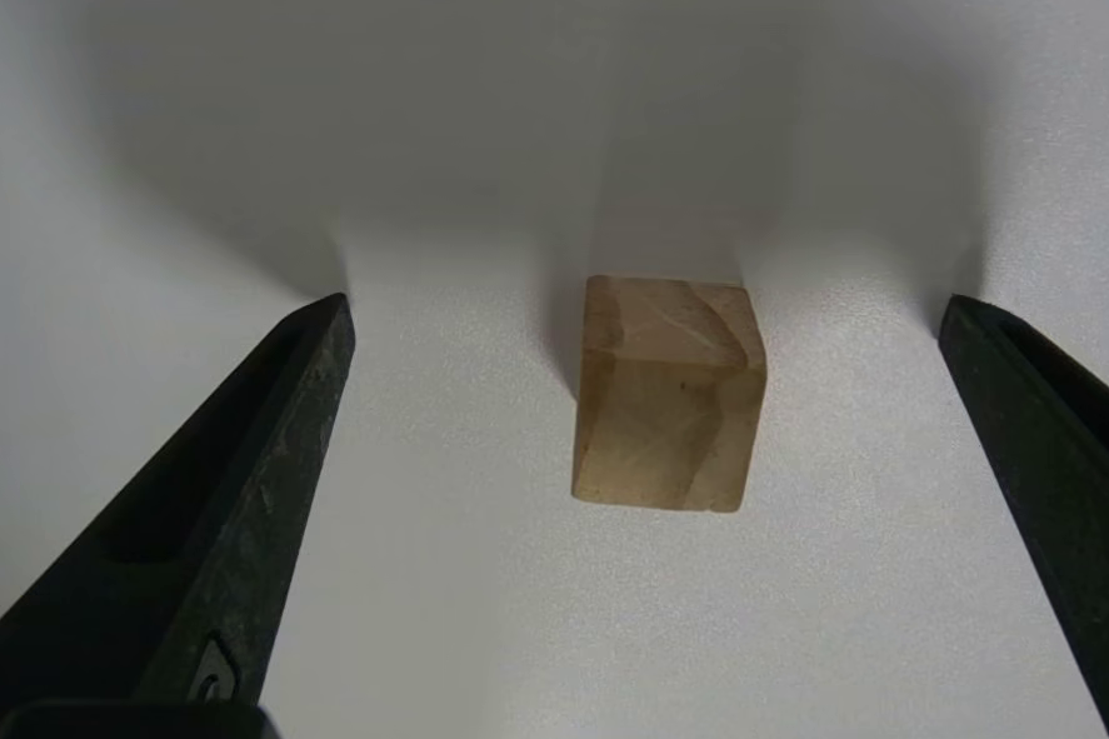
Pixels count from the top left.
Where in the image do you see a cube, and how far from the camera (in inches)?
(667, 398), 4.3 inches
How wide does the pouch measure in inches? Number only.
Not in the image.
